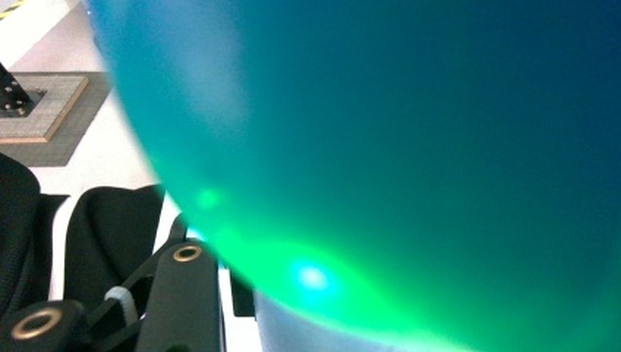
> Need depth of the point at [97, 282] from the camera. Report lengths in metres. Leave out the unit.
0.274
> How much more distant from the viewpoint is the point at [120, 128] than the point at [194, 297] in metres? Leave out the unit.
1.231
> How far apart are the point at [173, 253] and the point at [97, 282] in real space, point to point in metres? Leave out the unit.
0.262
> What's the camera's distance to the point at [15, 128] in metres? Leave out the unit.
1.205
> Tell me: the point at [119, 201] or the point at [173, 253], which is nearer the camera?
point at [173, 253]
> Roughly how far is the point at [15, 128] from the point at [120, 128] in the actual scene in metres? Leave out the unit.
0.361
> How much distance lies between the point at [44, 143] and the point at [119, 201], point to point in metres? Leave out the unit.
1.195
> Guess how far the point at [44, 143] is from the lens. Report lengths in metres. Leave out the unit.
1.203
